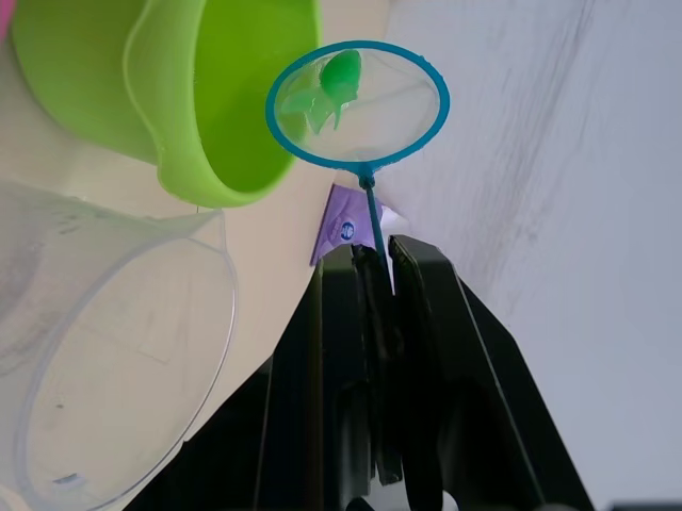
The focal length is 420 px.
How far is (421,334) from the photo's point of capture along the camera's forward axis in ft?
0.21

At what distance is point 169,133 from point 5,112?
0.07 m

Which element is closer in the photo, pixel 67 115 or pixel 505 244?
pixel 67 115

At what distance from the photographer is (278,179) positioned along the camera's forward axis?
0.606 feet

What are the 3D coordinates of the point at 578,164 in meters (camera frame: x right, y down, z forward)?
(0.345, -0.128, 0.605)

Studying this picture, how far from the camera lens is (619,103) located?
1.867 feet

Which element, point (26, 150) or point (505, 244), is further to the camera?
point (505, 244)

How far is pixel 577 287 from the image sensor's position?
64.3cm

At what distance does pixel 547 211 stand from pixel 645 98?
7.50 inches

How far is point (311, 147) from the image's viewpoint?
16.7 centimetres

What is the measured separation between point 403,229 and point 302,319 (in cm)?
66.2

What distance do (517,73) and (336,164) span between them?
1.818ft

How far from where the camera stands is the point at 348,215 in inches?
21.82

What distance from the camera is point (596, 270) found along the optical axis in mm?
627

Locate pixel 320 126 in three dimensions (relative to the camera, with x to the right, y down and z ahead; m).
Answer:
(-0.009, -0.052, 0.171)

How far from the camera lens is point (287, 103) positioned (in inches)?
6.71

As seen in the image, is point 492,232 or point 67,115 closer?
point 67,115
